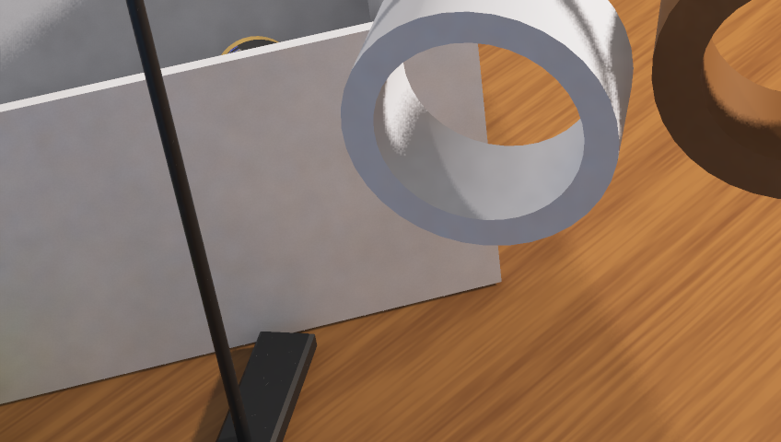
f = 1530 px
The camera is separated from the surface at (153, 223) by 754 millimeters.
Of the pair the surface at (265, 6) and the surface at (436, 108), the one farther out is the surface at (265, 6).
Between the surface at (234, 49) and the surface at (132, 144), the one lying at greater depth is the surface at (234, 49).
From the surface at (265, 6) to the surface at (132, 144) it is 324 millimeters.
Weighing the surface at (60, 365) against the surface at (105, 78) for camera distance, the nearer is the surface at (60, 365).
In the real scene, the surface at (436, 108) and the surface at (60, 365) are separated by 236 millimeters, point to point.
